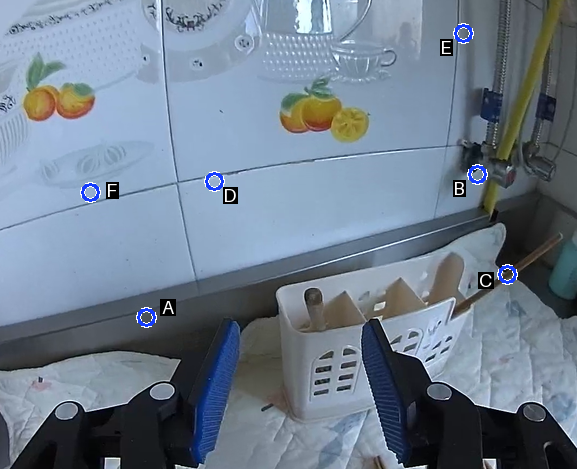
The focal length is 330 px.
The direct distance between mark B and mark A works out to 49 centimeters.
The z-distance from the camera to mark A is 31 centimeters.
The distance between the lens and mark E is 32 centimeters.
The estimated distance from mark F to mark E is 45 centimeters.
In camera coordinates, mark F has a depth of 26 centimeters.
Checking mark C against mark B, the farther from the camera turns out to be mark B.
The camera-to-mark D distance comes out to 30 centimeters.
